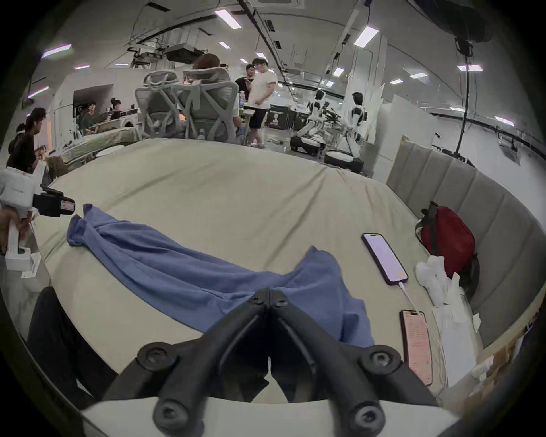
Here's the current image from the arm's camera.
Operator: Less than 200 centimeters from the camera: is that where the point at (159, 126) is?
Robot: yes
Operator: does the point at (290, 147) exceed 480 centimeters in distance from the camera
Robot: no
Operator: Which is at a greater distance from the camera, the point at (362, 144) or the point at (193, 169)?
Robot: point at (362, 144)
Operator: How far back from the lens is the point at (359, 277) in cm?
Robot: 28.0
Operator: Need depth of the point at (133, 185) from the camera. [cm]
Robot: 39.7
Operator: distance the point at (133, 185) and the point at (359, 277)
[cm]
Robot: 68.2
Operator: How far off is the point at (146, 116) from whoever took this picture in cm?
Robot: 109.4
